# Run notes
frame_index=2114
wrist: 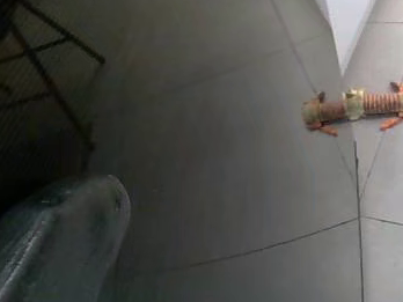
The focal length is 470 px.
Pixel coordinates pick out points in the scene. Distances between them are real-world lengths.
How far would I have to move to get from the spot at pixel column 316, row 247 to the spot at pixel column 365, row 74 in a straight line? Approximately 0.484 meters.
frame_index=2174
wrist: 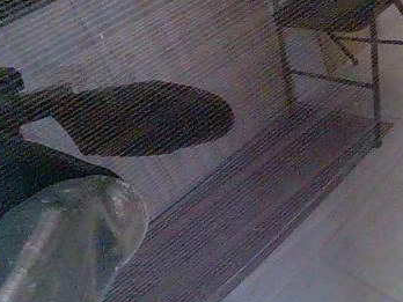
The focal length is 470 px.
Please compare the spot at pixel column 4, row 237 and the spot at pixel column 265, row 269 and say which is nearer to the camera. Closer: the spot at pixel column 4, row 237
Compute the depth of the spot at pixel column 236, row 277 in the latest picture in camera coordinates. Close to 1.116 meters.
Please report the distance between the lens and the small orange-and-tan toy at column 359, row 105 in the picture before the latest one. It's roughly 1.045 meters from the lens.
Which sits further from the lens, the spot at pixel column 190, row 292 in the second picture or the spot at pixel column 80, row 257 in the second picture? The spot at pixel column 190, row 292 in the second picture is farther.
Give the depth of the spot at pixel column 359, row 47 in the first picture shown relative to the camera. Somewhere near 1.191 meters.
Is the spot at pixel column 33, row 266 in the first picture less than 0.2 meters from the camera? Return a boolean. true
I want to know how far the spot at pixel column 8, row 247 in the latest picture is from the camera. It's about 0.068 meters away.
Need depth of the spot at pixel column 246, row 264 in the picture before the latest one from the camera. 0.933 meters.
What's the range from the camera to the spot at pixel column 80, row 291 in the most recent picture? About 0.076 meters from the camera.
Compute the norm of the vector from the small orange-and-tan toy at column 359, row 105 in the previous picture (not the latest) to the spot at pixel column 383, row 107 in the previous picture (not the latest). My estimate is 0.054 meters.
